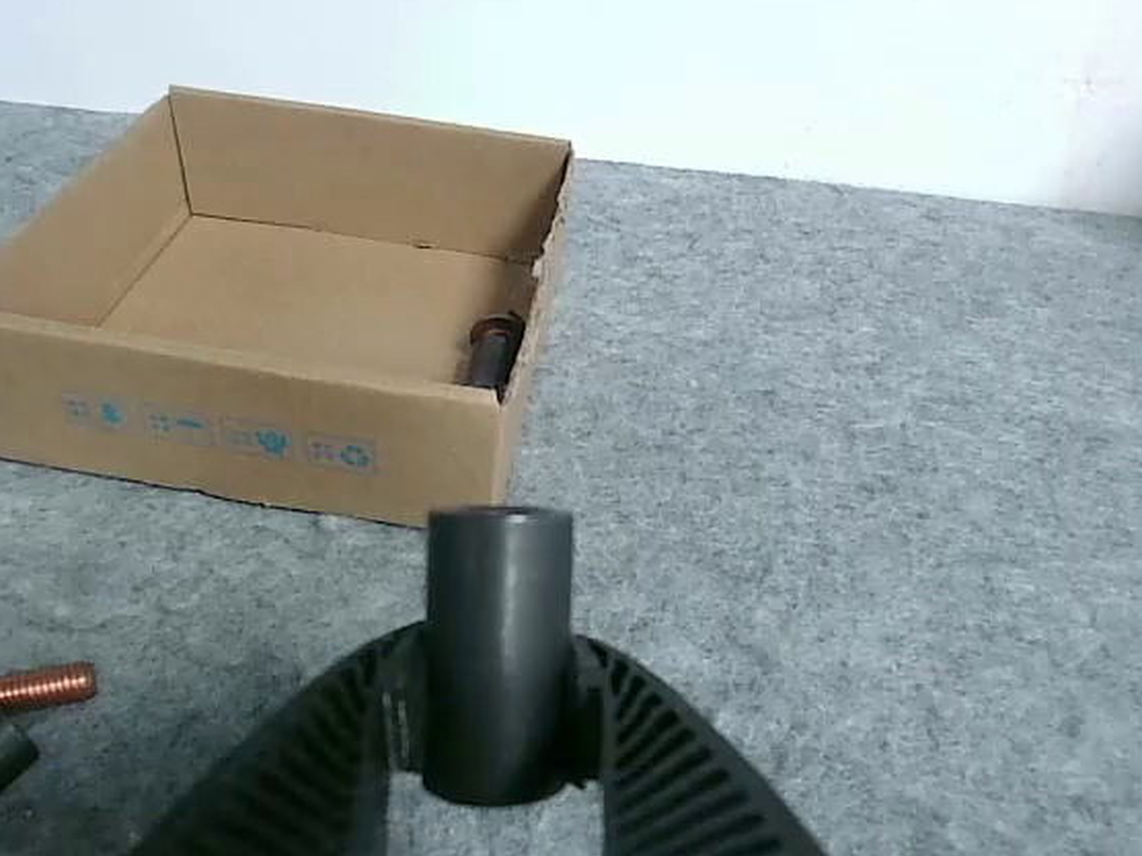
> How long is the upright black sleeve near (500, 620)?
4 centimetres
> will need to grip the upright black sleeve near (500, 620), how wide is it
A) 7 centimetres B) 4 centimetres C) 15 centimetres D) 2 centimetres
D) 2 centimetres
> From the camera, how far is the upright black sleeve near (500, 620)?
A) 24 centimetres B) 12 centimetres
B) 12 centimetres
